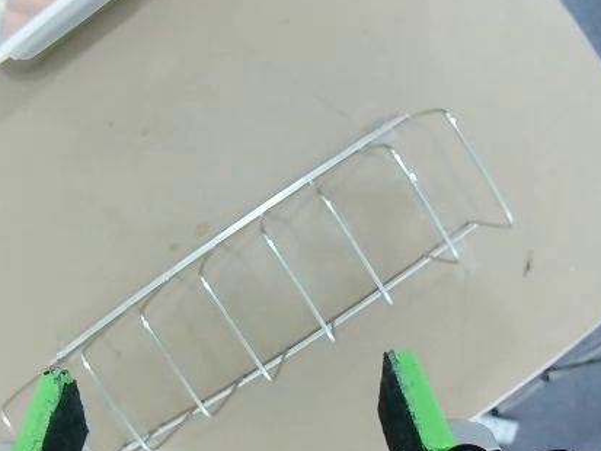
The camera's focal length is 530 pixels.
[request] distance from the point at (540, 234) to the point at (405, 160)?
1. 111 millimeters
2. 62 millimeters
[reply] 1. 111 millimeters
[request] Camera-to-point at (34, 230) range?
1. 670 millimeters
2. 185 millimeters
3. 352 millimeters
[reply] 3. 352 millimeters
[request] Distance of the point at (304, 281) from the lens?
1. 351 millimeters
2. 643 millimeters
[reply] 1. 351 millimeters
